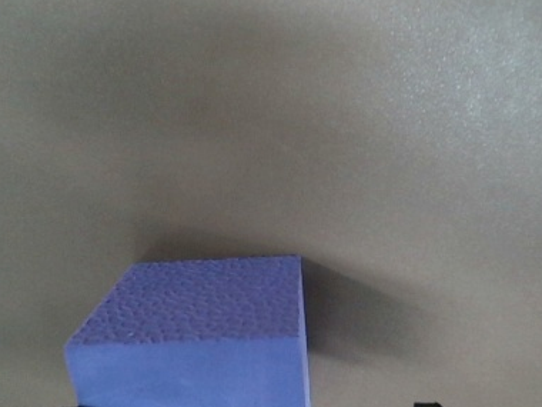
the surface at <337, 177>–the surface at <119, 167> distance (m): 0.07
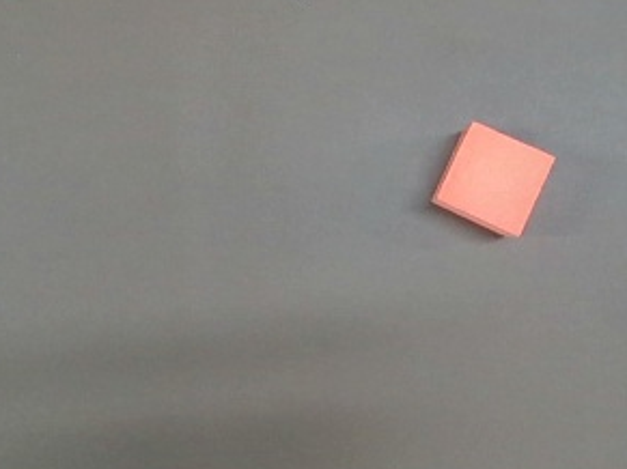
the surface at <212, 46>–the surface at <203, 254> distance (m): 0.16
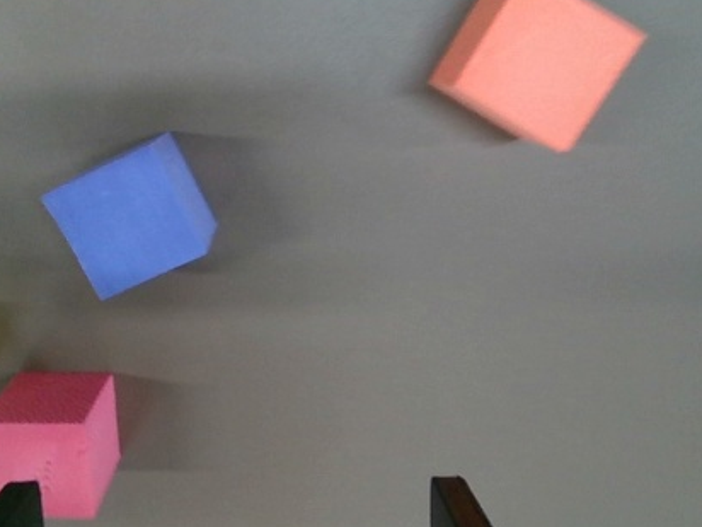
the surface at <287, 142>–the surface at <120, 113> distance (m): 0.09
